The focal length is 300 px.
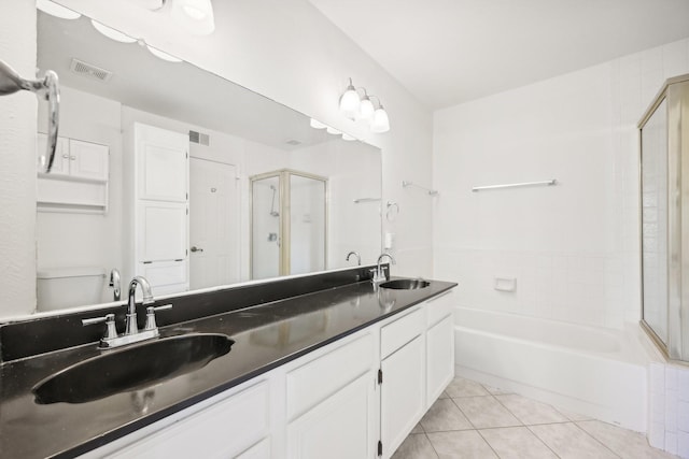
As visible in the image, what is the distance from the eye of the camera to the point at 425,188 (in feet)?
10.7

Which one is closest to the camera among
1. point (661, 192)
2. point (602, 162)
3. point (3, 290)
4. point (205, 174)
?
point (3, 290)

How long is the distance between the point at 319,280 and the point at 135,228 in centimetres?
105

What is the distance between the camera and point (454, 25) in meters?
2.04

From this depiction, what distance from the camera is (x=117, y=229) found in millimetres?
1061

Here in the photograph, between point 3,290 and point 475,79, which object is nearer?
point 3,290

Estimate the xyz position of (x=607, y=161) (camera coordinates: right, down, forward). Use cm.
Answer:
(221, -57, 249)

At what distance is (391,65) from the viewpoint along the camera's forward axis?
251 centimetres

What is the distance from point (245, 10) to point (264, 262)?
128 cm

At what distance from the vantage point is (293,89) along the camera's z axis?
1.74 meters

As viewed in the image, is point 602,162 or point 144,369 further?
point 602,162

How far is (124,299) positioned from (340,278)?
50.2 inches

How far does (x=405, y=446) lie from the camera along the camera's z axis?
1733mm

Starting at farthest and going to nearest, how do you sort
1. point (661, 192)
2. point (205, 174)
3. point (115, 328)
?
point (661, 192), point (205, 174), point (115, 328)

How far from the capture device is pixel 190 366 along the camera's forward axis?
3.40ft

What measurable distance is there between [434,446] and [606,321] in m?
1.89

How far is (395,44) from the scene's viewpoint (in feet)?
7.36

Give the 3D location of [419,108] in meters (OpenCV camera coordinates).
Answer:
(0.80, -1.30, 3.17)

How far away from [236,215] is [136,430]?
1005 millimetres

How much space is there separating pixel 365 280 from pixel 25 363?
183 centimetres

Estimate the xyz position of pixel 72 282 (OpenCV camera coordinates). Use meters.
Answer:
(-0.90, 0.17, 0.98)

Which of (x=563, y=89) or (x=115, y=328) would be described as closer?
(x=115, y=328)

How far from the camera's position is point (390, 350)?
144 centimetres
